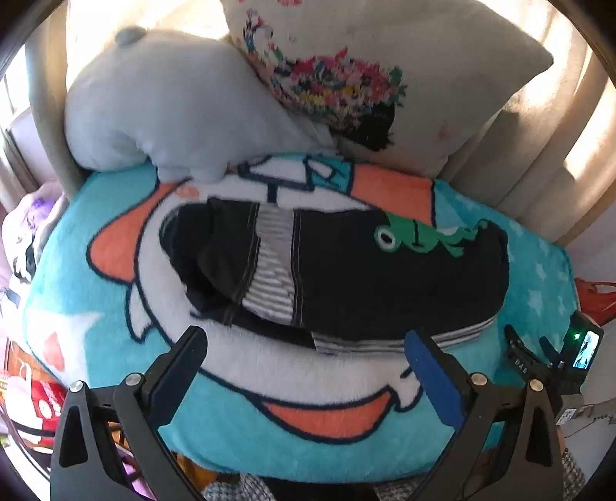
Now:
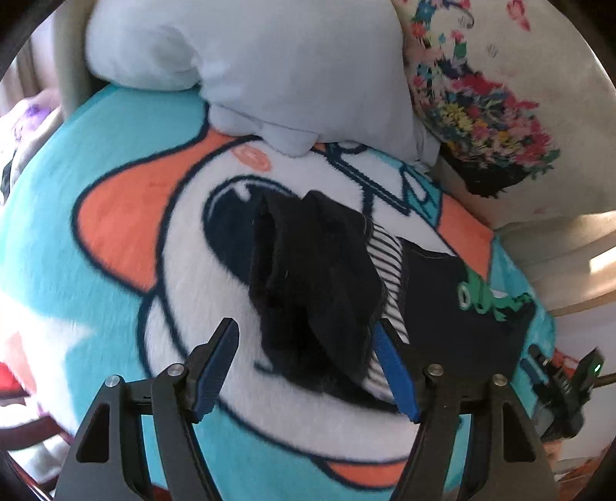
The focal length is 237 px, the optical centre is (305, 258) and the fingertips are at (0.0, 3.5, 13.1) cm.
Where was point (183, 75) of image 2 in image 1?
[137, 155]
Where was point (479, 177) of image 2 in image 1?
[364, 134]
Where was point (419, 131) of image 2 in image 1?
[307, 125]
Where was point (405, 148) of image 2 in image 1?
[301, 142]
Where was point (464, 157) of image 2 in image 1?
[340, 125]
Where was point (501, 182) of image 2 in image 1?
[384, 128]
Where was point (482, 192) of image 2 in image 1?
[380, 145]
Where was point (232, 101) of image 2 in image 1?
[166, 161]
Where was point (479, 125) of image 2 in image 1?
[327, 95]
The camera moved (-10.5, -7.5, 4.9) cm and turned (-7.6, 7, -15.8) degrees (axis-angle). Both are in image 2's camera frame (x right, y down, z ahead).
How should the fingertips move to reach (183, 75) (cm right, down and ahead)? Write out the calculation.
Same point in image 1: (137, 155)
Lens distortion: too large to triangulate
Depth by eye ≈ 15.0 cm
Right of the camera ≈ -11.5 cm
Down from the camera ≈ -17.3 cm
Offset = (right, down, depth) - fingertips = (-11.5, -17.3, 15.0) - (0.0, 3.5, 13.1) = (-11.5, -20.8, 1.9) cm
If I closed now, would that point be between the fingertips? no
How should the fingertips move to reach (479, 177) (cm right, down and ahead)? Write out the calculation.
Same point in image 1: (364, 134)
Lens distortion: too large to triangulate
Depth by eye ≈ 19.8 cm
Right of the camera ≈ 19.1 cm
Down from the camera ≈ -9.0 cm
Offset = (right, down, depth) - fingertips = (19.1, -9.0, 19.8) - (0.0, 3.5, 13.1) = (19.1, -12.5, 6.7) cm
If I closed now, would that point be between the fingertips? no
